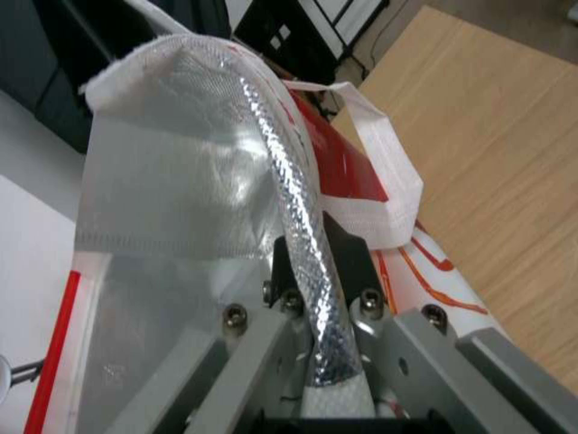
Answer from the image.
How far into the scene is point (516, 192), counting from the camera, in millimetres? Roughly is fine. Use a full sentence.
From where the picture was taken, point (516, 192) is about 303 millimetres away.
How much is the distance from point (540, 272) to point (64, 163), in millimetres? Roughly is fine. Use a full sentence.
The Euclidean distance from point (540, 272) to point (64, 163) measures 1010 millimetres.
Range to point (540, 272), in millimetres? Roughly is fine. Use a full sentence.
The photo places point (540, 272) at a depth of 258 millimetres.
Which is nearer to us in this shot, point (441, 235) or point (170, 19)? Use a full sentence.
Of point (441, 235) and point (170, 19), the one in front from the camera's view is point (441, 235).
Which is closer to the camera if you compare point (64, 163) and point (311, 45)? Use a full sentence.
When point (64, 163) and point (311, 45) are compared by distance to the camera, the closer is point (64, 163).
